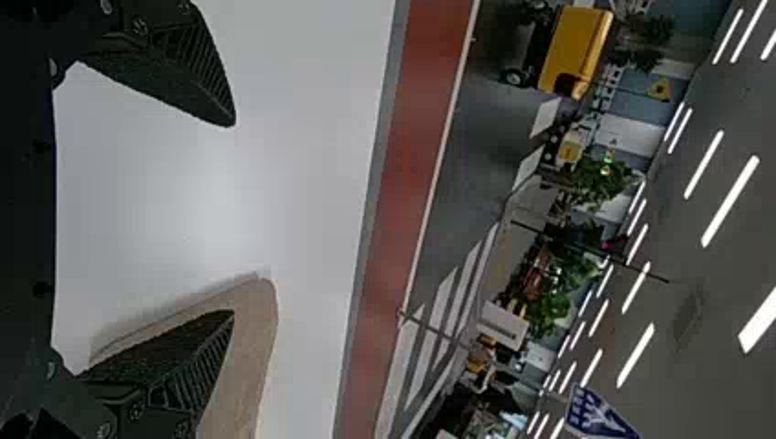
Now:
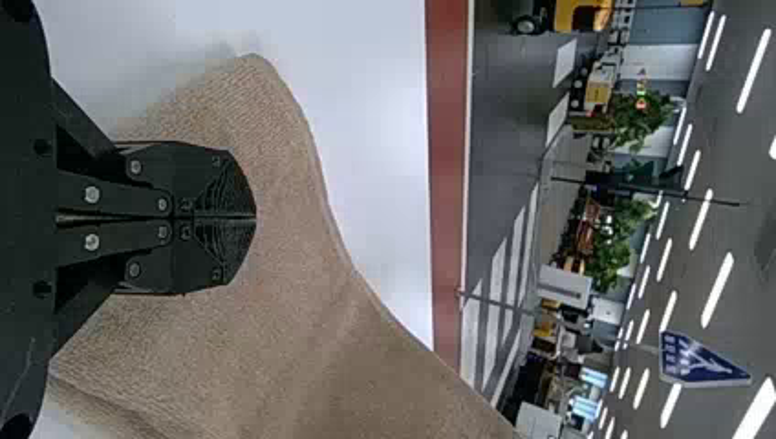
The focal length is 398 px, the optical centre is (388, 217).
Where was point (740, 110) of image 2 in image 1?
[686, 197]
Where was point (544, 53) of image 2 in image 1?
[526, 106]
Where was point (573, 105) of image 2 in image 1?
[546, 157]
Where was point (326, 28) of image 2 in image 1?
[295, 96]
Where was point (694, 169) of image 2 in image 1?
[640, 241]
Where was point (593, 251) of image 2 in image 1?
[538, 297]
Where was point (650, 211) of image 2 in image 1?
[596, 270]
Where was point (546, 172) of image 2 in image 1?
[508, 214]
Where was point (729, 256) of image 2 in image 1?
[651, 327]
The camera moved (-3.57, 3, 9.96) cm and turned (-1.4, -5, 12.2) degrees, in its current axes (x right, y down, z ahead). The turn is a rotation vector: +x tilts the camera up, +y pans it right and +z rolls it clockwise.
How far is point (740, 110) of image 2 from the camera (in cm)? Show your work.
In image 1: (686, 197)
Lens distortion: small
Without the rotation = (686, 197) rotated by (1.4, 5, -12.2) degrees = (732, 114)
Disparity in x = 732 - 740 = -8 px, too small to triangulate
Estimated depth ~ 662.5 cm
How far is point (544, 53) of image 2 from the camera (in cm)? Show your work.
In image 1: (526, 106)
Lens distortion: small
Without the rotation = (526, 106) rotated by (1.4, 5, -12.2) degrees = (538, 60)
Disparity in y = 60 - 53 = 7 px, too small to triangulate
Estimated depth ~ 506.5 cm
